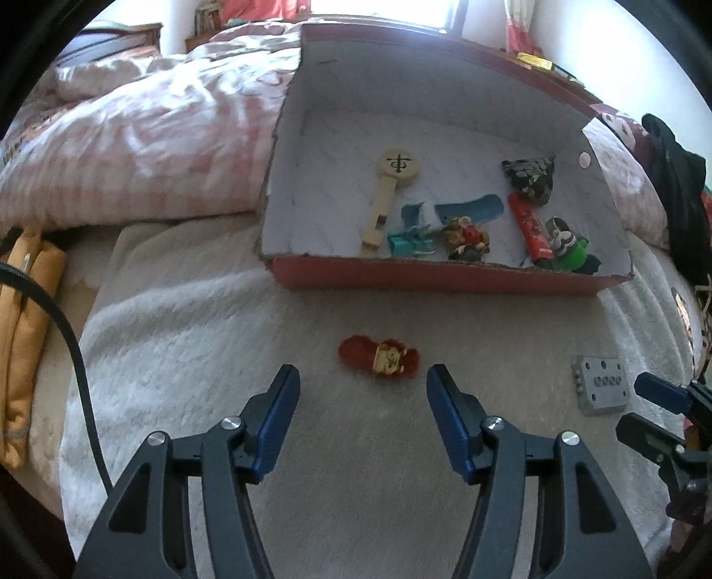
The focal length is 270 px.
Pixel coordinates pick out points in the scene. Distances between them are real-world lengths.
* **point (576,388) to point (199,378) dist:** 9.1 inches.
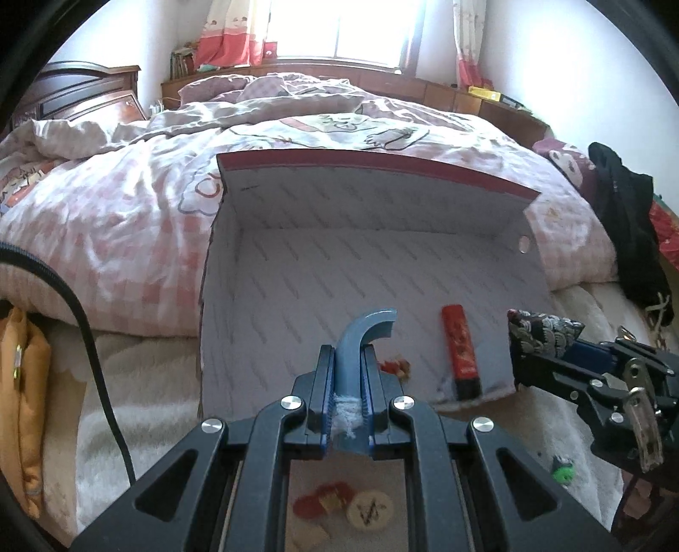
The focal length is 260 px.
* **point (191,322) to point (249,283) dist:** 2.5 inches.
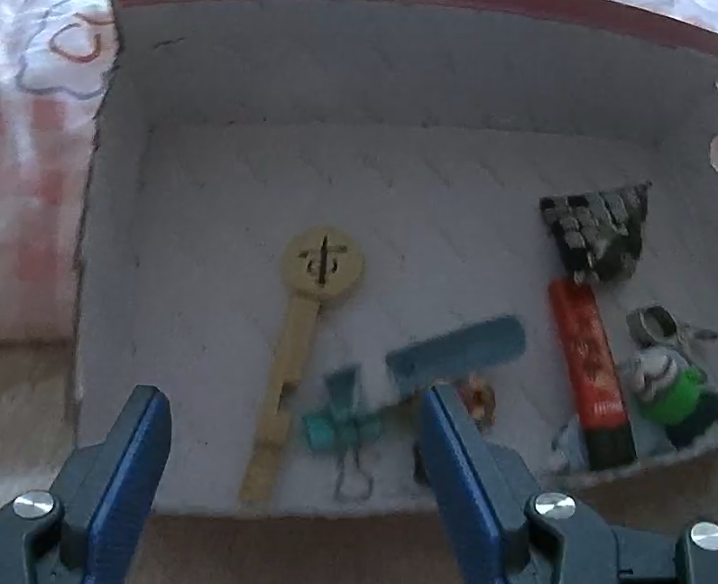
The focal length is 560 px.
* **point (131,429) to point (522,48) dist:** 7.9 inches.
